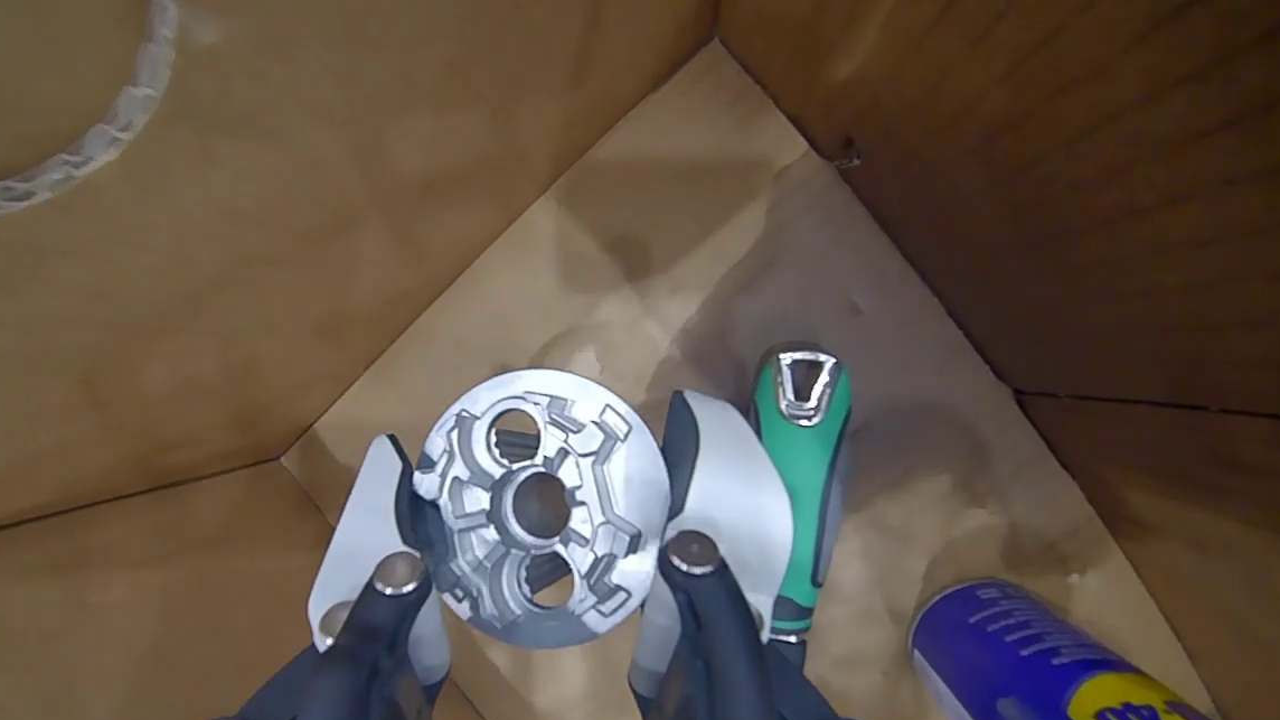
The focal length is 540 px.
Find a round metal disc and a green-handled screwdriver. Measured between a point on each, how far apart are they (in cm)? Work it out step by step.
Round metal disc: at (545, 520), depth ≈ 10.7 cm
Green-handled screwdriver: at (809, 492), depth ≈ 15.3 cm
Difference in the image plane ≈ 7.3 cm
Depth difference = 15.3 - 10.7 = 4.6 cm
Distance = √(difference in the image plane² + depth difference²) = √(7.3² + 4.6²) = 8.6 cm
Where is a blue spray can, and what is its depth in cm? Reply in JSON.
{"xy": [1073, 718], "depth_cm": 10.8}
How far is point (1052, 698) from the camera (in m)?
0.116
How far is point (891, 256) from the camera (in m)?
0.160
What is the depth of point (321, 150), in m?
0.098
